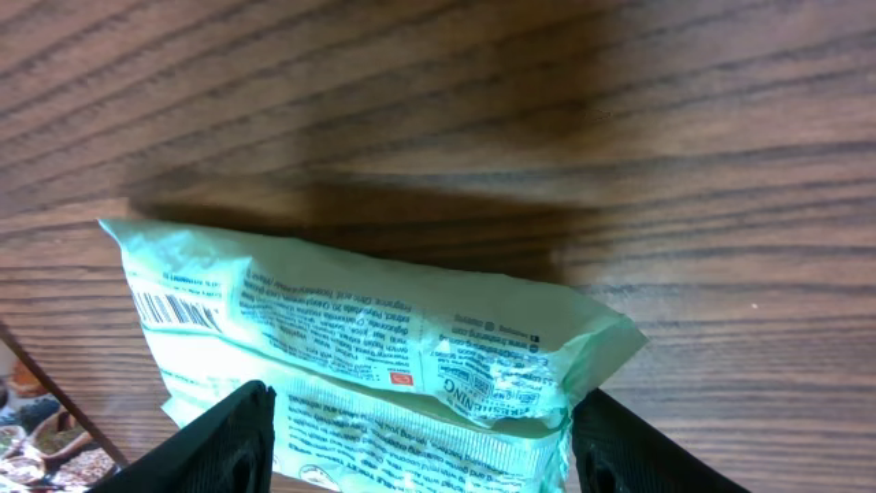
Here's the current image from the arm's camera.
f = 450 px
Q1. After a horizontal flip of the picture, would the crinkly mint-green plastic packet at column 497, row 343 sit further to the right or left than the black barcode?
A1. left

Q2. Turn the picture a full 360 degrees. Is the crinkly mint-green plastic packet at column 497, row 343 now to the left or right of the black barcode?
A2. right

